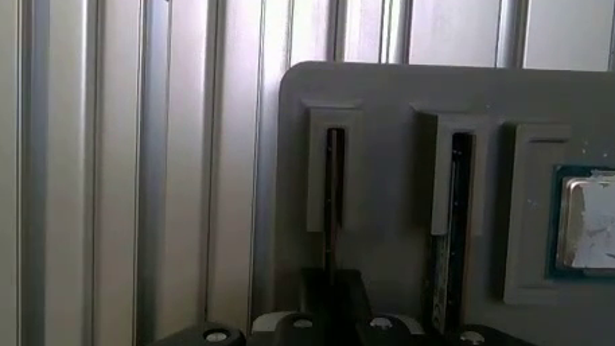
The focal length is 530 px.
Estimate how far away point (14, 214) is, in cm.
17.9
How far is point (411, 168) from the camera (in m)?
0.17
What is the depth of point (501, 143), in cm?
17.0
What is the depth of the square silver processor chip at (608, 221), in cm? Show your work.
Real size ≈ 3.2 cm
Edge pixels: (604, 274), (613, 173)
Size in the image = sqrt((613 - 604)^2 + (274 - 173)^2) = 101 px
Distance = focal length * real size / size in the image = 530 * 3.2 / 101 = 16.8 cm
